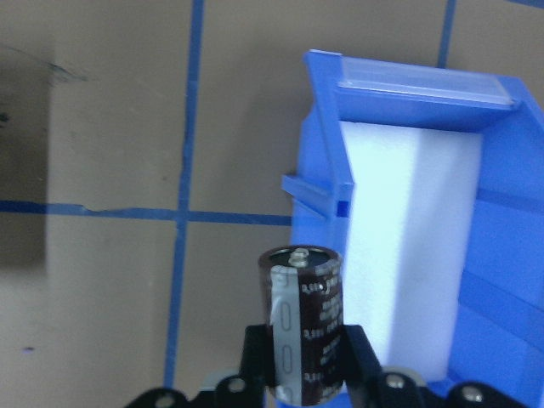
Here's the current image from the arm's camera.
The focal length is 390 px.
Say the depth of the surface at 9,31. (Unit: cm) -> approx. 30.1 cm
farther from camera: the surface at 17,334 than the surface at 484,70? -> no
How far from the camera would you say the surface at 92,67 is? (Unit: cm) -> approx. 31.7 cm
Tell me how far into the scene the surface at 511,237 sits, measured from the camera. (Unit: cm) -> approx. 36.0 cm
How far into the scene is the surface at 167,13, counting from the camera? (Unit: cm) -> approx. 32.3 cm
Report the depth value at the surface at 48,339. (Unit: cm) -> approx. 34.4 cm
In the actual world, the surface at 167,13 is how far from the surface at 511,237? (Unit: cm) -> approx. 36.1 cm
